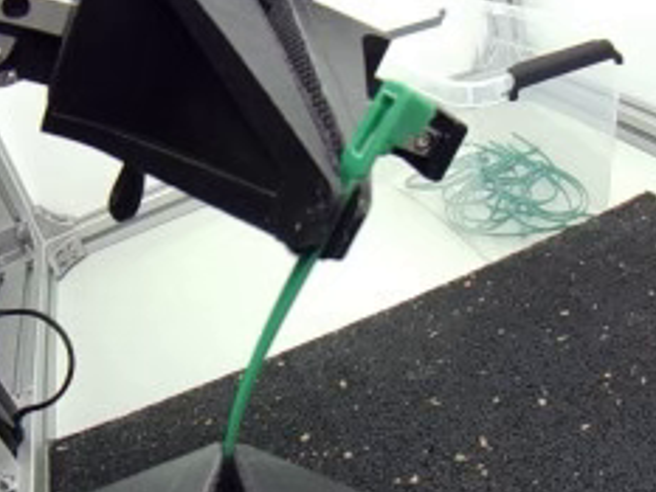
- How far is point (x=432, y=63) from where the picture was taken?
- approximately 28.5 in
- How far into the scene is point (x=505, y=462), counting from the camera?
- approximately 14.4 in
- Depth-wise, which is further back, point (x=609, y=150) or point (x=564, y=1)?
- point (x=564, y=1)
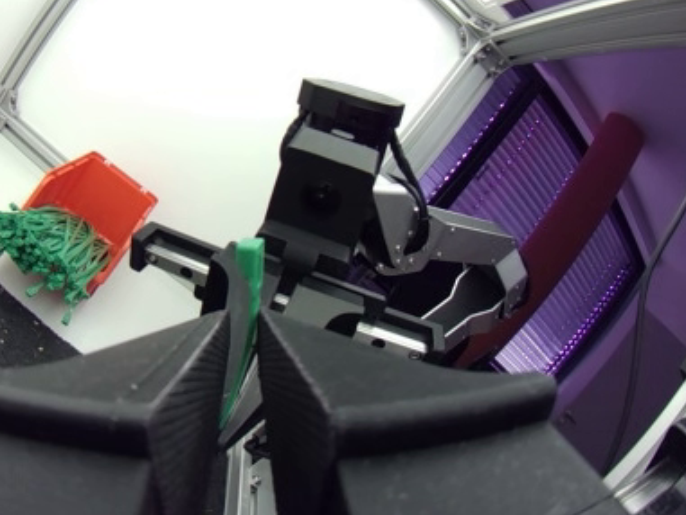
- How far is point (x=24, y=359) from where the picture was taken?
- approximately 12.1 in
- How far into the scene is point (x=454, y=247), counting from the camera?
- approximately 15.9 in
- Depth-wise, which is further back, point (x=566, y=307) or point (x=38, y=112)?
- point (x=566, y=307)
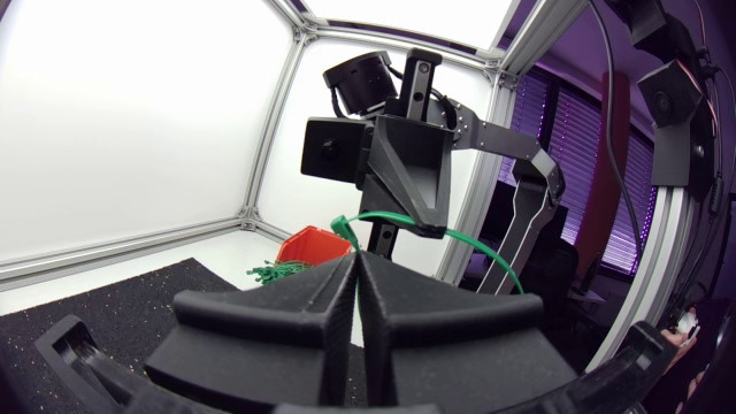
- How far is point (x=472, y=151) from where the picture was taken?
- approximately 29.7 in
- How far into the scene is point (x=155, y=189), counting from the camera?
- approximately 20.0 in
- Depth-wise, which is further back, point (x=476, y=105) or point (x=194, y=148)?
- point (x=476, y=105)
